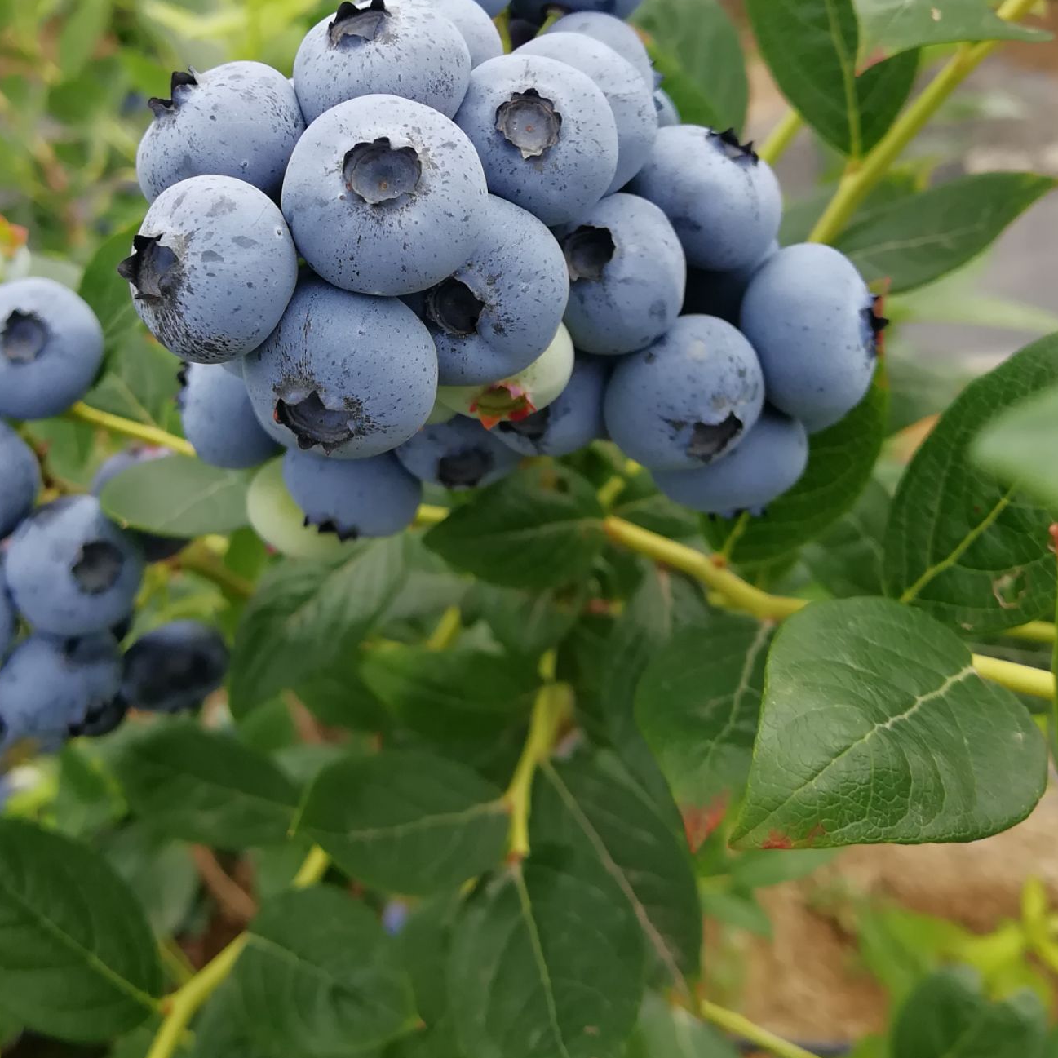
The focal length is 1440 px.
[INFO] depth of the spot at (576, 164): 5.0 inches
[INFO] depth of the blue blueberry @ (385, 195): 4.5 inches
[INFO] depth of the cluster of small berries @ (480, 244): 4.8 inches
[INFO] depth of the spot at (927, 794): 4.8 inches
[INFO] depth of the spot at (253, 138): 4.8 inches
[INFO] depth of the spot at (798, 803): 4.7 inches
